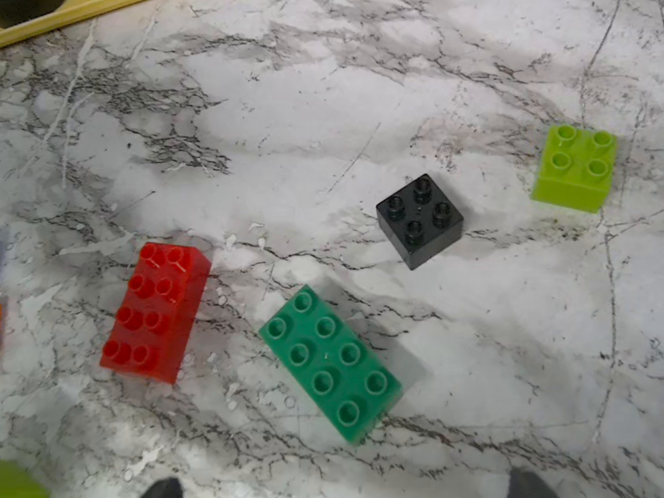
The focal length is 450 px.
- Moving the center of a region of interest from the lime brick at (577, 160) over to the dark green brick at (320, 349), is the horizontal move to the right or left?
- Left.
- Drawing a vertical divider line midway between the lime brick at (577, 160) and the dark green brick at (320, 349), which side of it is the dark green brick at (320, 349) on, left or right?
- Left.
